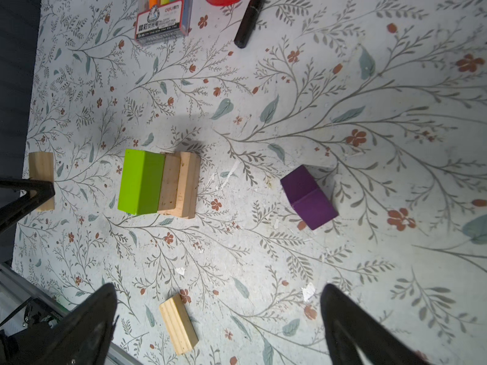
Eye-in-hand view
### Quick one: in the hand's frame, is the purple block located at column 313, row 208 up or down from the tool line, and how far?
2.2 cm down

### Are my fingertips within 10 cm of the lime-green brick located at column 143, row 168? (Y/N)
N

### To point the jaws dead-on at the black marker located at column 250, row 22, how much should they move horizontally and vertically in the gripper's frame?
4.0 cm right, 13.2 cm up

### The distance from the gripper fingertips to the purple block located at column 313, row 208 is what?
13.3 cm

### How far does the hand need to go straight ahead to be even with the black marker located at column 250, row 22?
22.8 cm

